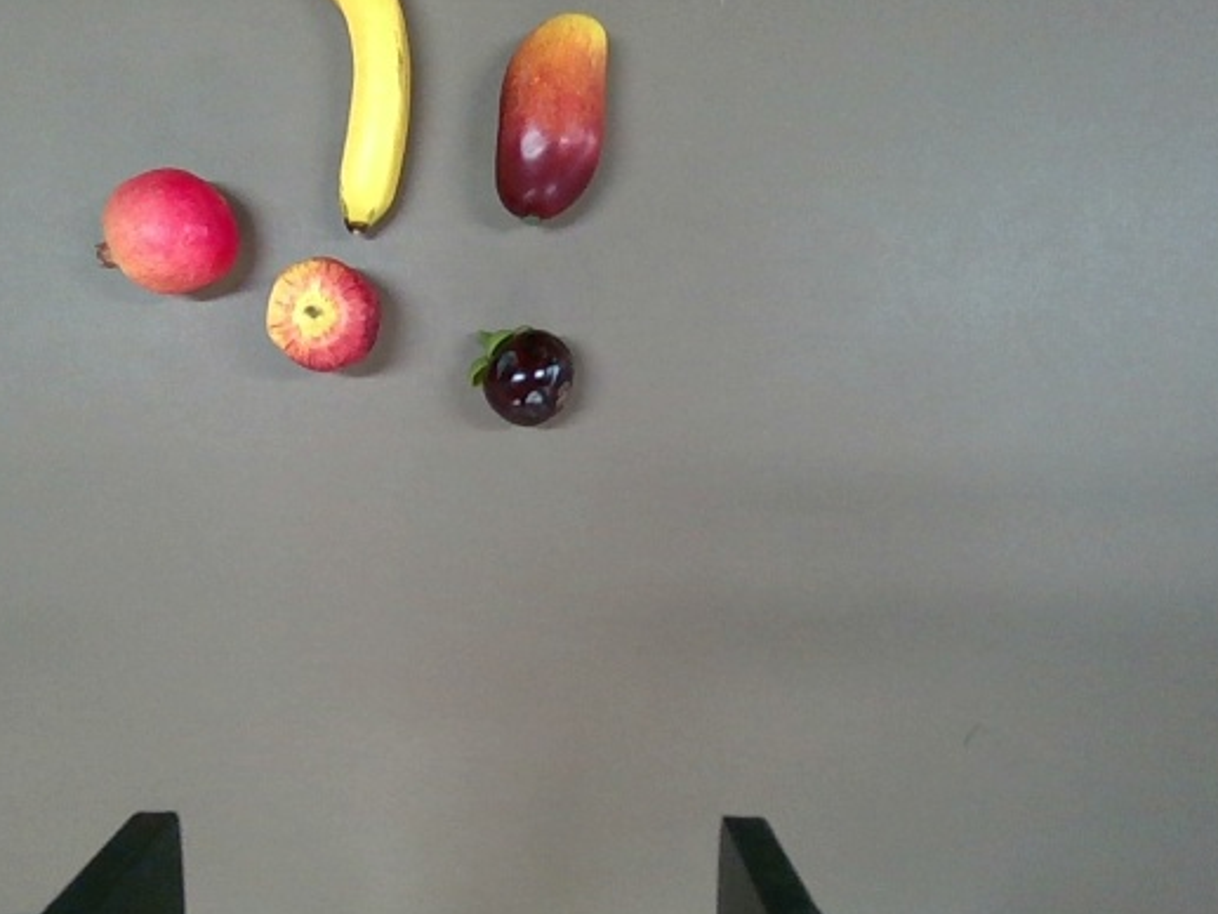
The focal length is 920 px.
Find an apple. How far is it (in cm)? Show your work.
Position in the image: (323, 312)
Edges: (323, 257), (323, 371)
Apparent span = 371 - 257 = 114 px
True span: about 6.8 cm
Depth = focal length * true span / apparent span = 920 * 6.8 / 114 = 54.9 cm
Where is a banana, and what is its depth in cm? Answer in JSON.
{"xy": [371, 74], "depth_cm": 55.3}
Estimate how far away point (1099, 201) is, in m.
0.585
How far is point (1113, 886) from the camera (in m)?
0.669
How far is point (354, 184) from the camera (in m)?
0.569
